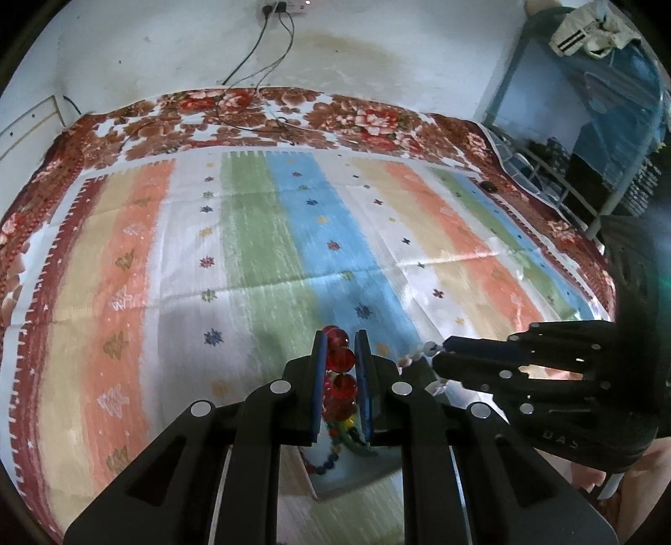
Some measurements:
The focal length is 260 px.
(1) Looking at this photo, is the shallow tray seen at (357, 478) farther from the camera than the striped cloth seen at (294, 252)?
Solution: No.
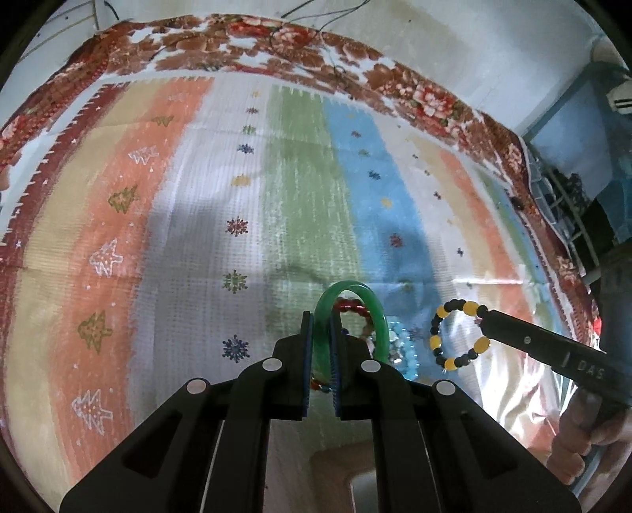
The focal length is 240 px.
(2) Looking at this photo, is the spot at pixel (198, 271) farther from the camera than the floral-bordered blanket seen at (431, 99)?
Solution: No.
